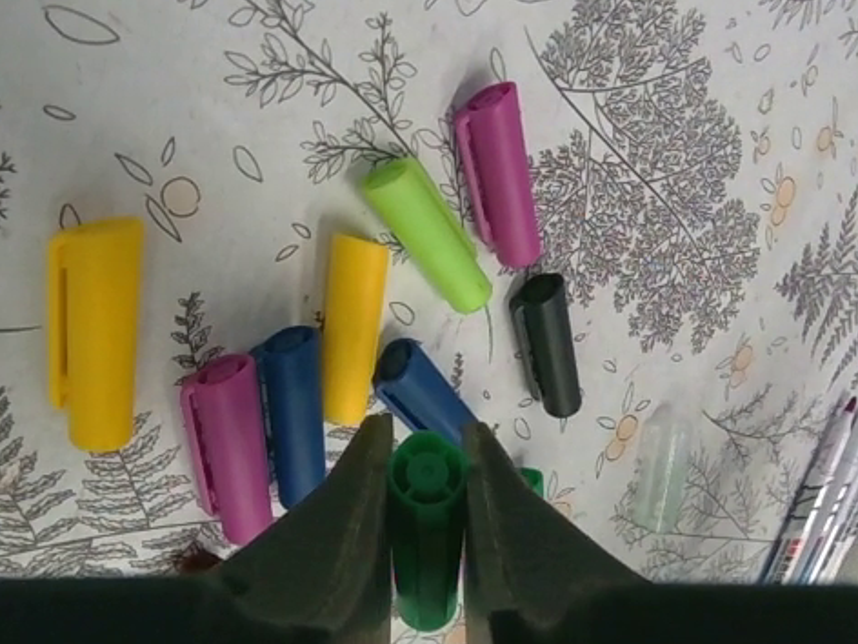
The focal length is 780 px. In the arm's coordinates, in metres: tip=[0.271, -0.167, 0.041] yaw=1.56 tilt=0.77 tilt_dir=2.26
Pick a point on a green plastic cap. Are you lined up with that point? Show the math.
Green plastic cap: at (426, 530)
Spot straight below the gripper: (361, 384)
Gap right in the picture ≈ -0.021 m, ignoring height (the point only appears right of the landing spot because of the viewpoint)
Gap up in the picture ≈ 0.004 m
Picture right, in the arm's axes = (cos(yaw), sin(yaw)) = (cos(1.56), sin(1.56)) = (0.011, 1.000)
Picture up, in the arm's axes = (-sin(yaw), cos(yaw)) = (-1.000, 0.011)
Move = gap right × picture right + gap up × picture up = -0.021 × (0.011, 1.000) + 0.004 × (-1.000, 0.011) = (-0.004, -0.021) m
Target = tip + move = (0.271, -0.167) + (-0.004, -0.021) = (0.267, -0.188) m
Length of the move = √((-0.004)² + (-0.021)²) = 0.021 m
Lined up (within 0.02 m)? 0.021 ≥ 0.02, so no
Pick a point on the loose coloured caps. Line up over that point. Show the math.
Loose coloured caps: at (93, 332)
Spot straight below the gripper: (361, 384)
Gap right in the picture ≈ -0.050 m
Gap up in the picture ≈ 0.024 m
Picture right, in the arm's axes = (cos(yaw), sin(yaw)) = (cos(1.56), sin(1.56)) = (0.011, 1.000)
Picture up, in the arm's axes = (-sin(yaw), cos(yaw)) = (-1.000, 0.011)
Move = gap right × picture right + gap up × picture up = -0.050 × (0.011, 1.000) + 0.024 × (-1.000, 0.011) = (-0.025, -0.050) m
Target = tip + move = (0.271, -0.167) + (-0.025, -0.050) = (0.246, -0.217) m
Length of the move = √((-0.025)² + (-0.050)²) = 0.056 m
Lined up to begin with (within 0.02 m)? 0.056 ≥ 0.02, so no
